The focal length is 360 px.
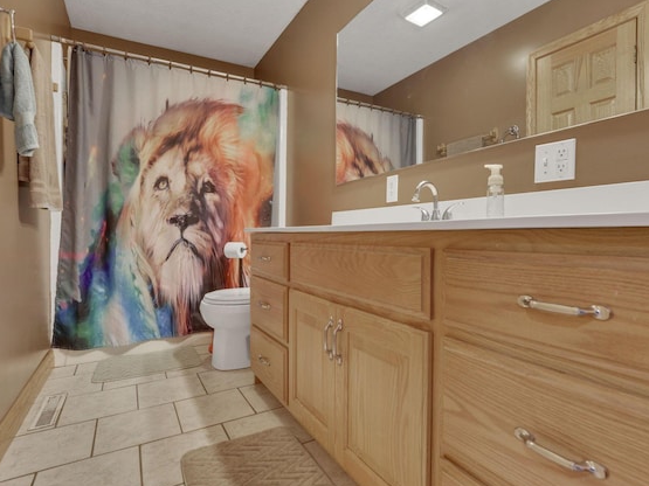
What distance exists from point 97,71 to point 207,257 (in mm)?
1337

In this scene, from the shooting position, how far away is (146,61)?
242 cm

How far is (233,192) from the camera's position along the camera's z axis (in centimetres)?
270

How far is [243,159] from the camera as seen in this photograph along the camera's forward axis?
2.73m

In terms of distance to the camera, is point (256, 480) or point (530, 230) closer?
point (530, 230)

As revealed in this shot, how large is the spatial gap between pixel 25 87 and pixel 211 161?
1251 mm

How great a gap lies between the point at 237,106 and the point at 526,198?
2.19m

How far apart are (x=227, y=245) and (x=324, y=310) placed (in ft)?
5.01

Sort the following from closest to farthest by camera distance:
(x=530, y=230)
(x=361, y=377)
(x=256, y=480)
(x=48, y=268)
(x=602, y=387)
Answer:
(x=602, y=387), (x=530, y=230), (x=361, y=377), (x=256, y=480), (x=48, y=268)

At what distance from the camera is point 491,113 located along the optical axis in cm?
133

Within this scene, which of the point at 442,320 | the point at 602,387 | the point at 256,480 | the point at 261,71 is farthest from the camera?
the point at 261,71

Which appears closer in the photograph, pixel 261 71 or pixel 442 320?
pixel 442 320

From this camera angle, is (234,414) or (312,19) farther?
(312,19)

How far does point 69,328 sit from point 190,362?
2.38 feet

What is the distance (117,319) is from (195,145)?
126 centimetres

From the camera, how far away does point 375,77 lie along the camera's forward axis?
1935 millimetres

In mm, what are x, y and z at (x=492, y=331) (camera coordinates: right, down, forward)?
(313, 164, 659)

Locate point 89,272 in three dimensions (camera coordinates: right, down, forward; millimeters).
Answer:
(-1437, 183, 2268)

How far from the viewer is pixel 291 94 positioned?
2799 millimetres

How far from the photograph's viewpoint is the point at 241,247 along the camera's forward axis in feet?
8.41

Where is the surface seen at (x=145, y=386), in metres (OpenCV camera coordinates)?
(-0.97, 0.78, 2.00)

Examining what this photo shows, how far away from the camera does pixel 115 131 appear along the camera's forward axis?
2339mm

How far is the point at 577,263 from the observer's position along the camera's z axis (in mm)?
541
